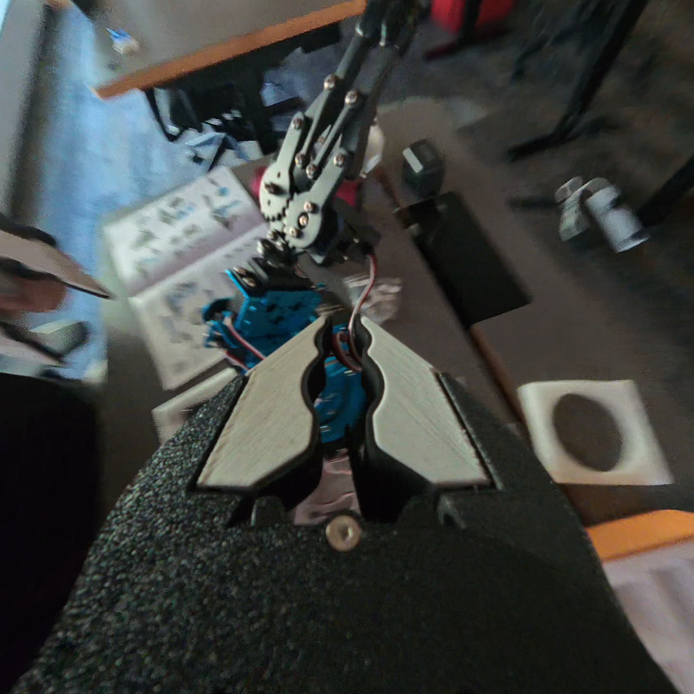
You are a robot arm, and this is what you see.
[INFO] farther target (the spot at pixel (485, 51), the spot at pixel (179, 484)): the spot at pixel (485, 51)
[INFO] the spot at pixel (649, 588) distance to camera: 25.0 centimeters
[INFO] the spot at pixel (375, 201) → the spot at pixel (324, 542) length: 58.7 centimeters
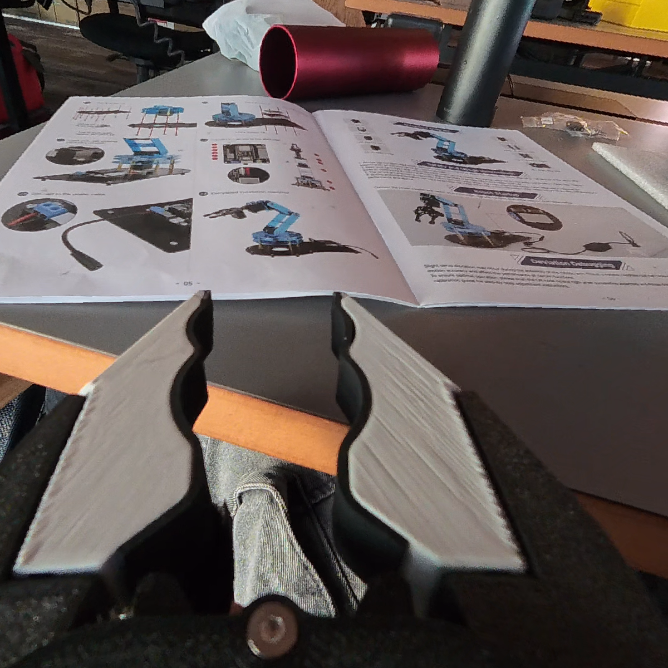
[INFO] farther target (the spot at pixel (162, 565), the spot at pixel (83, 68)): the spot at pixel (83, 68)
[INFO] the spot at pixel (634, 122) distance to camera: 58.3 centimeters
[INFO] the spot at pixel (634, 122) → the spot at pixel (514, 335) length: 52.6 centimeters
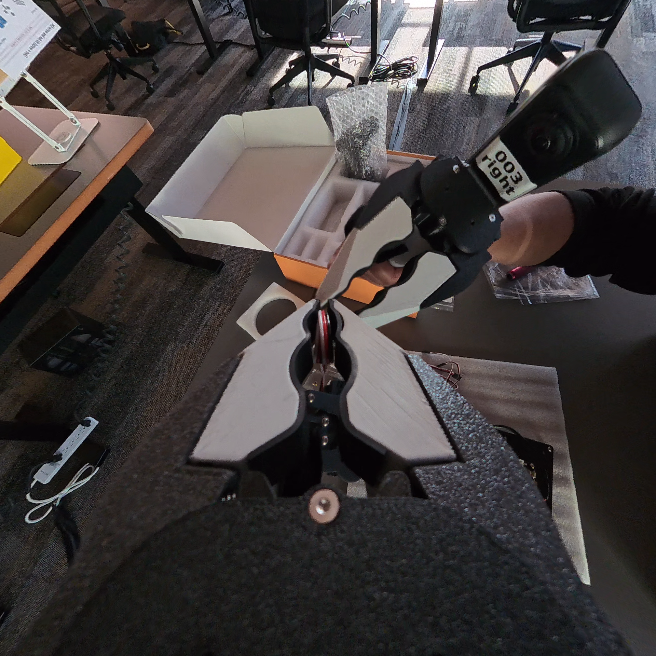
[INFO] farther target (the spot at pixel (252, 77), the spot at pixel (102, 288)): the spot at pixel (252, 77)
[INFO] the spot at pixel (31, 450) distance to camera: 127.0 centimeters
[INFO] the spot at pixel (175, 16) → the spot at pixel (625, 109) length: 510.1 centimeters
